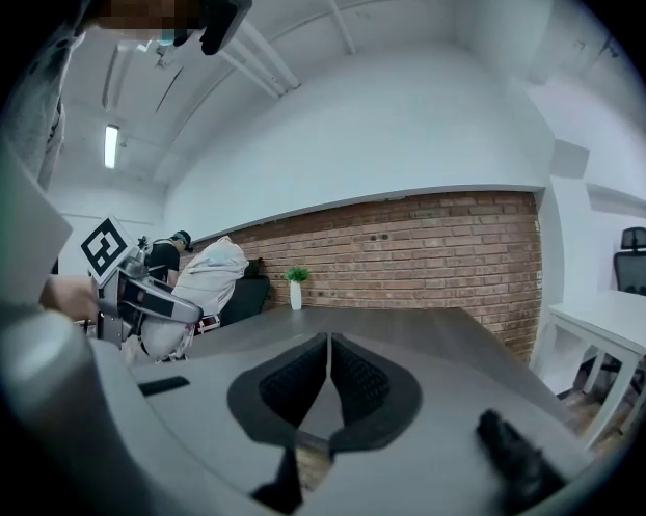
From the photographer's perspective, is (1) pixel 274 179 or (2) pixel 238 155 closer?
(1) pixel 274 179

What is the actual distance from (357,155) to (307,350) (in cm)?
107.3

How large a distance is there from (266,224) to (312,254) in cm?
55.2

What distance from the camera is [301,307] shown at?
1.079 m

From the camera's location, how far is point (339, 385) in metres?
0.090

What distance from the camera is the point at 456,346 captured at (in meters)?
0.397

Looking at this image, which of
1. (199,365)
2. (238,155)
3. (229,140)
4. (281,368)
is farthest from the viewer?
(229,140)

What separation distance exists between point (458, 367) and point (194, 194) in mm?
3094

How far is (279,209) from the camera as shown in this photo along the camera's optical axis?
111.6 cm

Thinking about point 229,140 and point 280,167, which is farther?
point 229,140

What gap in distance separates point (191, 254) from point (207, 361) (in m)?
2.459

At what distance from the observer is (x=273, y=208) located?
45.11 inches

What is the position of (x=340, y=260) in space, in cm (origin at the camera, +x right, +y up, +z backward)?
(11.6, -1.4, -105.3)

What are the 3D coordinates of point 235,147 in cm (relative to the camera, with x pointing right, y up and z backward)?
(-102.8, 126.9, -146.3)

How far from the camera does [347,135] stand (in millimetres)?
895

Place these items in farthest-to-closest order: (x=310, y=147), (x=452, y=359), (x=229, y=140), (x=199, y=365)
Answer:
1. (x=229, y=140)
2. (x=310, y=147)
3. (x=199, y=365)
4. (x=452, y=359)

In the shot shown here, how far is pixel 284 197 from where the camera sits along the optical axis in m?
1.103

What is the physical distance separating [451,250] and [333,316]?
2.598 feet

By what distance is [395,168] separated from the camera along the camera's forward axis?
76.8cm

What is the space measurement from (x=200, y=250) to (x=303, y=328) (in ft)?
6.937

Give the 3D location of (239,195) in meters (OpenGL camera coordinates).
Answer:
(-0.810, 0.598, -1.357)

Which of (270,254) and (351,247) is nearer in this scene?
(351,247)

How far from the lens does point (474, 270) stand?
0.692 metres
